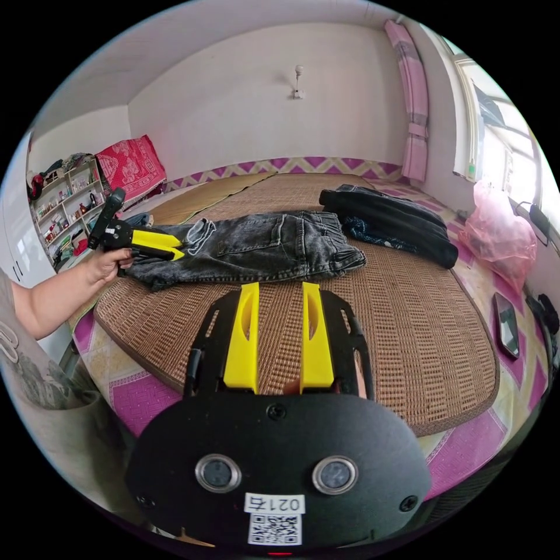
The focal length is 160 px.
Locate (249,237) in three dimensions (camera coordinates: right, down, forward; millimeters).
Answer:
(-122, -196, 633)

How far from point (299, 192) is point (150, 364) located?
148.0 centimetres

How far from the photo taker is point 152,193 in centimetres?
297.0

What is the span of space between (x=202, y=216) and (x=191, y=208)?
1.334 feet

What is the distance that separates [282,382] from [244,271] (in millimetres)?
336

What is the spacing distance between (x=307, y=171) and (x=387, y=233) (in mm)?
2491

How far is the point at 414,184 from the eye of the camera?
1.848m

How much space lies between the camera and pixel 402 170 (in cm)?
181.6

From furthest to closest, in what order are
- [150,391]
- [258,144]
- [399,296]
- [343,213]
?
[258,144], [343,213], [399,296], [150,391]

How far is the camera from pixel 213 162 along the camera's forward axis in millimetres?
2650

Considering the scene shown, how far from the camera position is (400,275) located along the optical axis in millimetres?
502

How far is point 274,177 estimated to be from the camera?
213.0cm

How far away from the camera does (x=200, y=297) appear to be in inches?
19.64

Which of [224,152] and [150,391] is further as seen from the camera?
[224,152]

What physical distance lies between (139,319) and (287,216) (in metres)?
0.729

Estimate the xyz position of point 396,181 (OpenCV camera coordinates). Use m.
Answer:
(1.957, -1.767, 2.032)

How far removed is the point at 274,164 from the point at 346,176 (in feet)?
4.179

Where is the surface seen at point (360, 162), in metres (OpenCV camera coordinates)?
(1.303, -2.011, 2.057)

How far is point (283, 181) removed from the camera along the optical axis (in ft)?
5.805

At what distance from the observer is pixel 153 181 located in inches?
110.01

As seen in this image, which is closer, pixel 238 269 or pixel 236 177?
pixel 238 269

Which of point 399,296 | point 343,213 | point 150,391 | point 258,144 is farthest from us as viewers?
point 258,144
